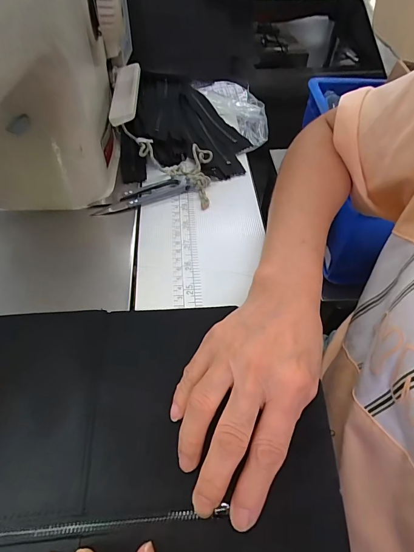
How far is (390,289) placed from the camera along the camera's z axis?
11.27 inches

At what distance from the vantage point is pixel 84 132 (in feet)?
0.980

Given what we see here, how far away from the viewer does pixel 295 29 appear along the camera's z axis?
2180mm

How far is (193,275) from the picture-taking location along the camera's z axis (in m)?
0.291

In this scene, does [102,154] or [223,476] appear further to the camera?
[102,154]

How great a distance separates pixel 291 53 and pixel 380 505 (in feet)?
8.647

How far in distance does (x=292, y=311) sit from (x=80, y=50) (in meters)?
0.281

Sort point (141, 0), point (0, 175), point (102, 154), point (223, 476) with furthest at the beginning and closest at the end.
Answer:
1. point (141, 0)
2. point (102, 154)
3. point (0, 175)
4. point (223, 476)

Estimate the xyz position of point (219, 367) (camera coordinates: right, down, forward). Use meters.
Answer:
(0.007, 0.052, 0.195)

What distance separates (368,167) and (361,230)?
23.4 centimetres

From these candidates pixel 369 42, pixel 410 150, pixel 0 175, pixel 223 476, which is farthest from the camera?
pixel 369 42

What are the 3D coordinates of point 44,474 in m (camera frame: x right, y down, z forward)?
(-0.091, 0.111, 0.192)

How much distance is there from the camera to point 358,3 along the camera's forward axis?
81.2 cm

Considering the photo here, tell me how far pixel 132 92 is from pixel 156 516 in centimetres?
34.5

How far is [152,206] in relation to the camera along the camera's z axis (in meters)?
0.341

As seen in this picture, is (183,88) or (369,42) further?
(369,42)

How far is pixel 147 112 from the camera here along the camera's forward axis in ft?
1.370

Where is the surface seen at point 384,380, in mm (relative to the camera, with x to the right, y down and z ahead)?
(121, 71, 232)

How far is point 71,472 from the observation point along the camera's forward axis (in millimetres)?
194

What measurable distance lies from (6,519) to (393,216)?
0.356m

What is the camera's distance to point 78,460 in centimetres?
19.9

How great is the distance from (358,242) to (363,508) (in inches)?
14.50
